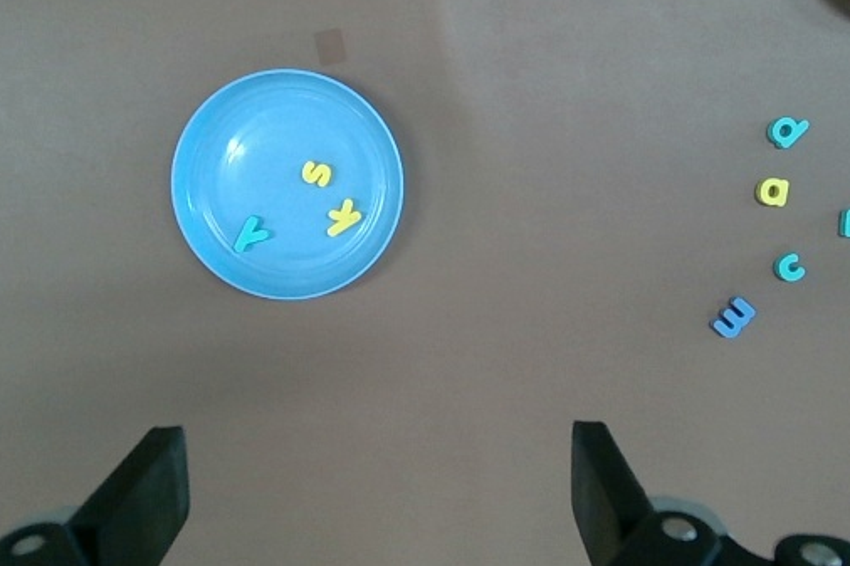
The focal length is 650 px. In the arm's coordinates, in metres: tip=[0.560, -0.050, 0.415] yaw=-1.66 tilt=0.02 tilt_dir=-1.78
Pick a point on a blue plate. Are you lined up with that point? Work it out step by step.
Blue plate: at (259, 140)
Where the gripper would land: (405, 218)
Gap right in the image ≈ -0.126 m
Gap up in the image ≈ 0.072 m
Image right, in the arm's axes = (cos(yaw), sin(yaw)) = (cos(-1.66), sin(-1.66)) = (-0.089, -0.996)
Image up, in the arm's axes = (-sin(yaw), cos(yaw)) = (0.996, -0.089)
Move = gap right · image right + gap up · image up = -0.126 · (-0.089, -0.996) + 0.072 · (0.996, -0.089) = (0.083, 0.119) m
Target = tip + move = (0.560, -0.050) + (0.083, 0.119) = (0.643, 0.069) m
Distance to move = √(0.083² + 0.119²) = 0.145 m
Lined up (within 0.02 m)? 0.145 ≥ 0.02, so no
